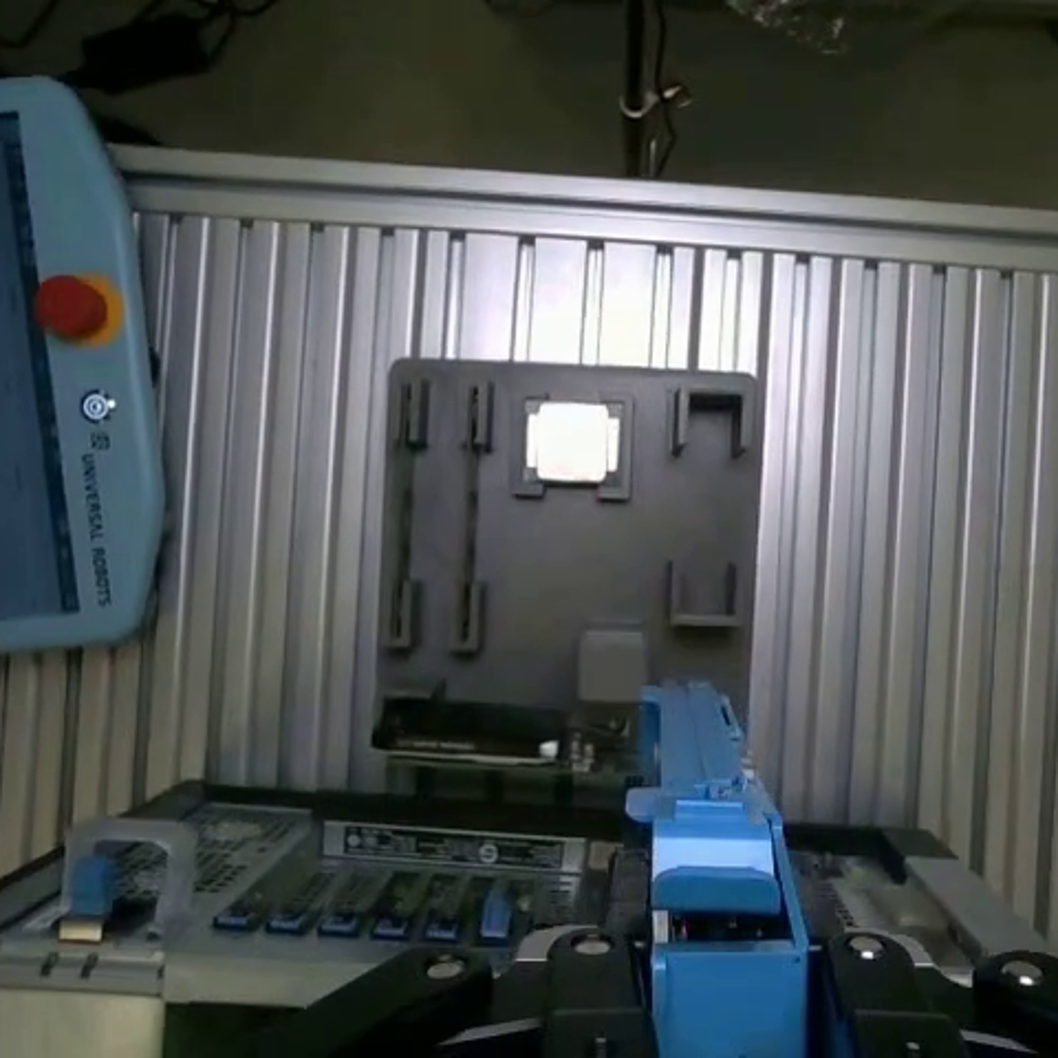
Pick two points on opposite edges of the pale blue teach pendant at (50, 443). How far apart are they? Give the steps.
Physical span ≈ 29.2 cm
Edge pixels: (50, 80), (50, 646)
Span in the image = 646 - 80 = 566 px
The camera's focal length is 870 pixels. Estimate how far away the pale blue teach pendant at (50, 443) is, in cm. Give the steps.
Depth = focal length * physical span / span in the image = 870 * 29.2 / 566 = 44.9 cm
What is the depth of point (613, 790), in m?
0.483
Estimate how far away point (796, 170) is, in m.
1.322
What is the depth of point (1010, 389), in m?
0.499
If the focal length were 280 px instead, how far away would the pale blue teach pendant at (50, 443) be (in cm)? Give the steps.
Depth = focal length * physical span / span in the image = 280 * 29.2 / 566 = 14.4 cm
